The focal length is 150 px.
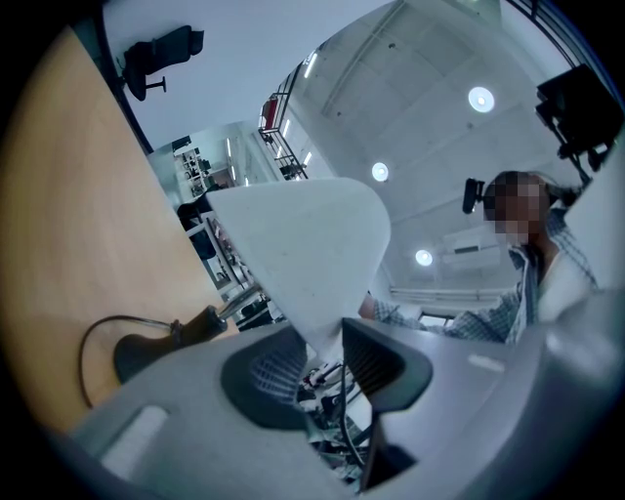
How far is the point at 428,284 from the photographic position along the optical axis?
4.065 meters

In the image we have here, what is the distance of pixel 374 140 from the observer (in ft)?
12.251

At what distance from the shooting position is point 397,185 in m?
3.991

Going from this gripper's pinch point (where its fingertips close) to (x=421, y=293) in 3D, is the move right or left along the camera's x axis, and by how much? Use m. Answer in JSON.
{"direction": "right", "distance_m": 3.106}

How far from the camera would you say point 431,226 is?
368.1 cm

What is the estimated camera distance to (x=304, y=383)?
2.976 meters

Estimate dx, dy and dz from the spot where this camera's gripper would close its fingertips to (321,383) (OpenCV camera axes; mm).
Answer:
(118, 3134, 2665)

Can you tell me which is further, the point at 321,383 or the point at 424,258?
the point at 424,258

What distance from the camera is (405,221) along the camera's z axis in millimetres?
4280

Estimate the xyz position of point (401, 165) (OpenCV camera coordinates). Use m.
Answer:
(2.488, -2.458, 3.585)

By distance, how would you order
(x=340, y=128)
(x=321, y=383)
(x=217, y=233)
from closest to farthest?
(x=217, y=233), (x=321, y=383), (x=340, y=128)

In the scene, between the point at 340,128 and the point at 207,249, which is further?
the point at 340,128

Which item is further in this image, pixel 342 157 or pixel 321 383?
pixel 342 157

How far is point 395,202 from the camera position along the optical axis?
433.6cm

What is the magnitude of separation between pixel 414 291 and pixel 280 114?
6.747 metres

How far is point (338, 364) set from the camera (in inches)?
122.24

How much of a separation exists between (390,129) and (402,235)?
11.005 feet

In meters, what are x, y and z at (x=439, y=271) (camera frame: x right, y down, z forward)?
(3.803, 0.691, 3.718)

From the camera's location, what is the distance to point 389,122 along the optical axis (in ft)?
10.205

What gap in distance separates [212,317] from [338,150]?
5812mm

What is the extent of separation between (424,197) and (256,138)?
5148 millimetres

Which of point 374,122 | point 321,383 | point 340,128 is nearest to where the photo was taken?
point 321,383

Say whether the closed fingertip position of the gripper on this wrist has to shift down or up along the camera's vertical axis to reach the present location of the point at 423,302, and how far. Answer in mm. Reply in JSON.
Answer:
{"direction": "down", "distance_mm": 1540}

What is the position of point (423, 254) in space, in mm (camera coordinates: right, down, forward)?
(2893, 130, 3466)

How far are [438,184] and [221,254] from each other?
4894mm

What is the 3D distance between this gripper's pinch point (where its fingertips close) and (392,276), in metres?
5.546

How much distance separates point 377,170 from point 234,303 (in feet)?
14.219
